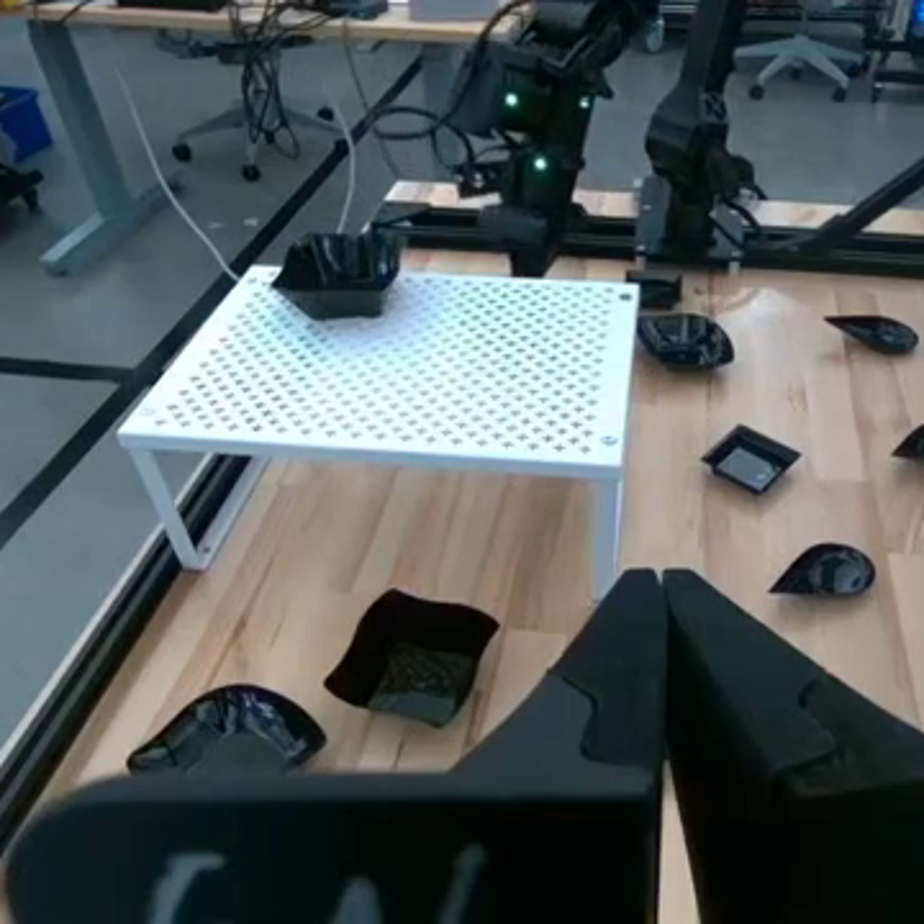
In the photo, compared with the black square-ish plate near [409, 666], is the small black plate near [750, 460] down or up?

Up.

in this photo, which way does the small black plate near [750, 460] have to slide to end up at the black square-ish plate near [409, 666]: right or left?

Left.

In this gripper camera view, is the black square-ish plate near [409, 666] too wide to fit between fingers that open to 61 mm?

Yes.

